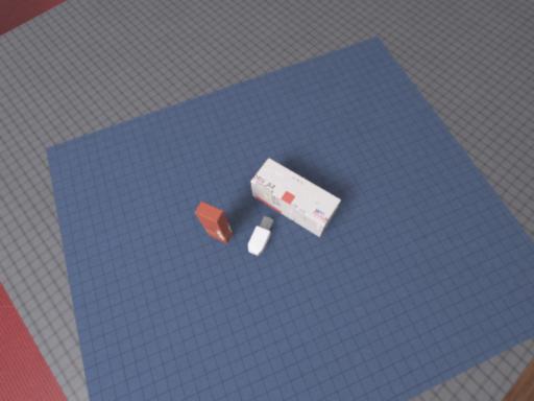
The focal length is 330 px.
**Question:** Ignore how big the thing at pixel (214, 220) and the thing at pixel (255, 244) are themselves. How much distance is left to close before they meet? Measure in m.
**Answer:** 0.023

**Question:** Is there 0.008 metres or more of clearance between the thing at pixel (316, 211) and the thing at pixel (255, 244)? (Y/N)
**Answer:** Y.

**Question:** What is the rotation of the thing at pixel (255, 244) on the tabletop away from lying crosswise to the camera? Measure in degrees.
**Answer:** 67

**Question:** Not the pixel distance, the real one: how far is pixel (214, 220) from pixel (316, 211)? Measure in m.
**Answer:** 0.108

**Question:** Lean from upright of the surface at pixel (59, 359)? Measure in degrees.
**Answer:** 90

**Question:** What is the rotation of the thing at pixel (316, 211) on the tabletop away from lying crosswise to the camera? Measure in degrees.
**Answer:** 34

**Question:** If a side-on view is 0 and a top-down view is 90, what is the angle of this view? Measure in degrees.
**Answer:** 67

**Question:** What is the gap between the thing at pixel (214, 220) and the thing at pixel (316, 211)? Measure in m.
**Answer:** 0.052

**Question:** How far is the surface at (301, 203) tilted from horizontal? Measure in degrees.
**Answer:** 1

